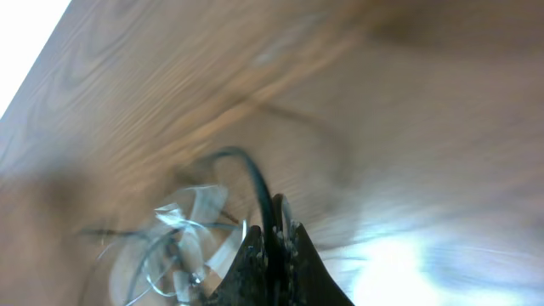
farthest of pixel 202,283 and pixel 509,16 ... Pixel 202,283
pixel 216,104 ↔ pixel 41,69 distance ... 46.8 cm
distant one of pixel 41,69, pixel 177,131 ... Pixel 41,69
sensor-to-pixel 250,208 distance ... 31.5 cm
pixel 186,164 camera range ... 36.0 cm
